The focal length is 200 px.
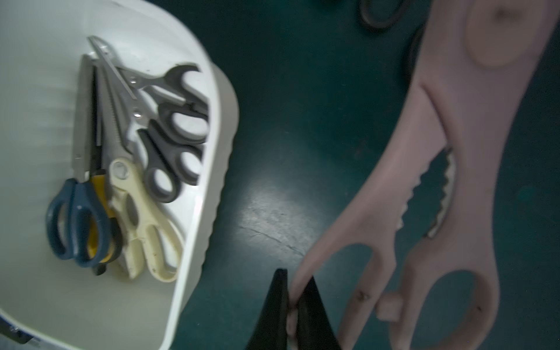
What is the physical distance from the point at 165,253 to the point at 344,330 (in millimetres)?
184

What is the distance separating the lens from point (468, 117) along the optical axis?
5.5 centimetres

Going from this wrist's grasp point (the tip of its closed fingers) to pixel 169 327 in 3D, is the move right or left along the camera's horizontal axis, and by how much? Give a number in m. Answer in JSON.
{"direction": "left", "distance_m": 0.086}

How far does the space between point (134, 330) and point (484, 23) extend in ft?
0.886

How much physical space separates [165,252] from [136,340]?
6.6 cm

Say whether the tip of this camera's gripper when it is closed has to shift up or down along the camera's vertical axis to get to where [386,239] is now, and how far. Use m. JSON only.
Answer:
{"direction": "up", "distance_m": 0.029}

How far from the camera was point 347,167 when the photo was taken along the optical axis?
0.175 m

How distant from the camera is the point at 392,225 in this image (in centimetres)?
6.8

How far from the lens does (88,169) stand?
17.4 centimetres

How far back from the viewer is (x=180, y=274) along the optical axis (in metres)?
0.133

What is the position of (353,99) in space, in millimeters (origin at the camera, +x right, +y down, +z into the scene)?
(61, -58, 164)

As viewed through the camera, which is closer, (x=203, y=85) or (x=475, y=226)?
(x=475, y=226)

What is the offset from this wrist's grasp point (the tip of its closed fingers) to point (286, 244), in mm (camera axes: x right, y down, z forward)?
(1, 15, 100)

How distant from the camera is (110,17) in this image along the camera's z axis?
0.512 ft

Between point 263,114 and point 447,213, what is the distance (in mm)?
142

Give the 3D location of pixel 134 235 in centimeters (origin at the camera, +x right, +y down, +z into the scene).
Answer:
(-14.4, 5.8, 19.3)

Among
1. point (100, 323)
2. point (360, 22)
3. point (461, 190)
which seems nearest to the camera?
point (461, 190)

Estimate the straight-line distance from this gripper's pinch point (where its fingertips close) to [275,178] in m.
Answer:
0.100

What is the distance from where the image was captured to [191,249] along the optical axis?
127mm

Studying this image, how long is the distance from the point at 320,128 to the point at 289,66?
55 mm

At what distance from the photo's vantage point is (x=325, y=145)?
0.567ft

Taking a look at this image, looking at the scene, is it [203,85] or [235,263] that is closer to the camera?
[203,85]

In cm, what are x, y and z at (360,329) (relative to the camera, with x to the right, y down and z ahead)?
(3.4, 6.3, 8.4)

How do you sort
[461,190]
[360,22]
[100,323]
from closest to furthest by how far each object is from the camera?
[461,190] < [360,22] < [100,323]

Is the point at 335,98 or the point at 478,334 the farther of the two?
the point at 335,98

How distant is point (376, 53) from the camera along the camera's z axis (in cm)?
15.6

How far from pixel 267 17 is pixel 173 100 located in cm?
10.2
